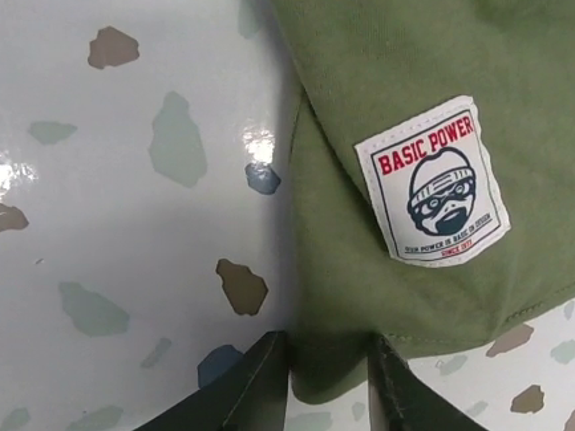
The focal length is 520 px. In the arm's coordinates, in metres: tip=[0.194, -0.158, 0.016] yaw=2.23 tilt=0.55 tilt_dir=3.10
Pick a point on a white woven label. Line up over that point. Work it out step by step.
White woven label: pixel (433, 181)
Spot straight below the gripper: (326, 342)
Error right in the picture ≈ 0.025 m
Error up in the picture ≈ 0.047 m
Picture right, in the arm's axes = (cos(yaw), sin(yaw)) = (cos(2.23), sin(2.23)) = (-0.612, 0.790)
Picture up, in the arm's axes = (-sin(yaw), cos(yaw)) = (-0.790, -0.612)
Move = error right · picture right + error up · picture up = 0.025 · (-0.612, 0.790) + 0.047 · (-0.790, -0.612) = (-0.052, -0.009) m
Goal = tip + move = (0.194, -0.158) + (-0.052, -0.009) = (0.142, -0.167) m
Distance to move = √((-0.052)² + (-0.009)²) = 0.053 m
Already lined up (within 0.02 m)? 0.053 ≥ 0.02, so no
